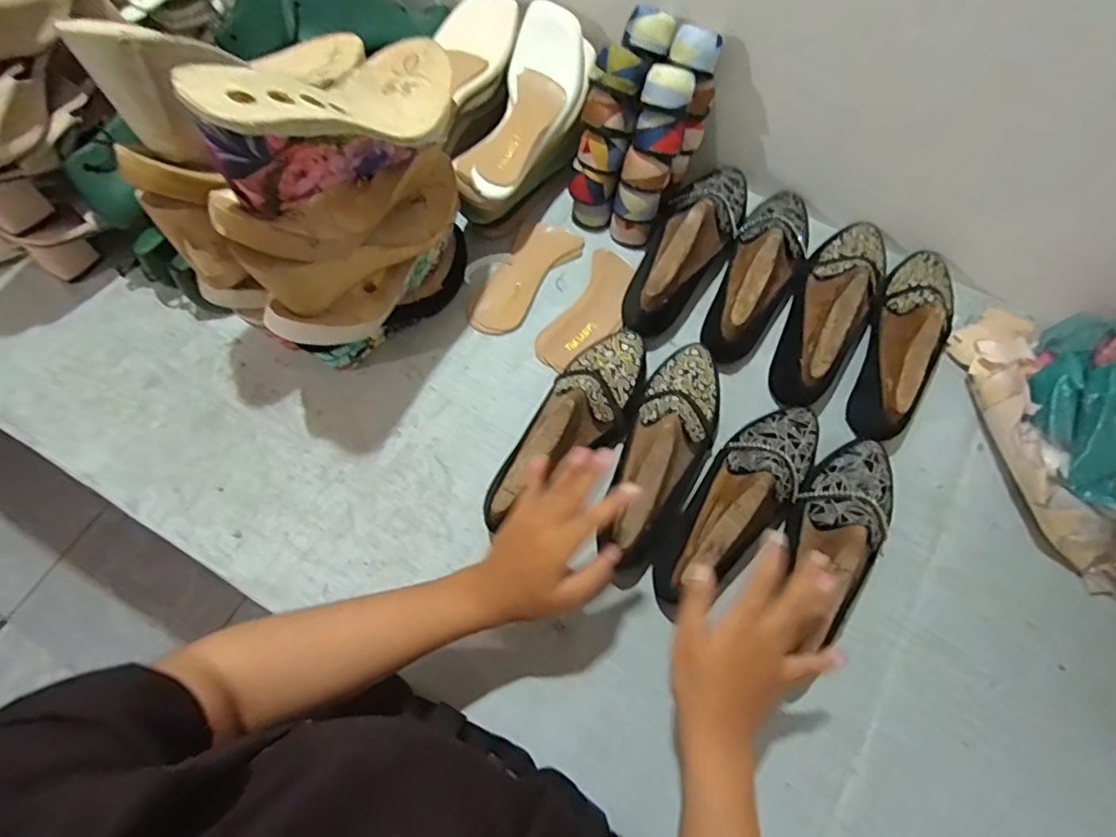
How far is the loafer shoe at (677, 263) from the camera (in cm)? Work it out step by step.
Opposite edges: (731, 166), (643, 337)
Physical span parallel to the image plane ≈ 21.7 cm
Span in the image = √((731 - 643)² + (337 - 166)²) = 192 px
Focal length ≈ 590 px
Depth = focal length × physical span / span in the image = 590 × 21.7 / 192 = 66.7 cm
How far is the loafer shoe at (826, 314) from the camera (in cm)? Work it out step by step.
Opposite edges: (860, 221), (799, 406)
Physical span parallel to the image plane ≈ 21.1 cm
Span in the image = √((860 - 799)² + (406 - 221)²) = 195 px
Depth = focal length × physical span / span in the image = 590 × 21.1 / 195 = 63.8 cm
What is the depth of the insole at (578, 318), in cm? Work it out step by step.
Opposite edges: (625, 261), (553, 370)
Physical span parallel to the image plane ≈ 14.9 cm
Span in the image = √((625 - 553)² + (370 - 261)²) = 131 px
Depth = focal length × physical span / span in the image = 590 × 14.9 / 131 = 67.1 cm
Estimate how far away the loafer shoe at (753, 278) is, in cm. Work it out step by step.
Opposite edges: (796, 193), (718, 363)
Physical span parallel to the image plane ≈ 21.0 cm
Span in the image = √((796 - 718)² + (363 - 193)²) = 187 px
Depth = focal length × physical span / span in the image = 590 × 21.0 / 187 = 66.3 cm
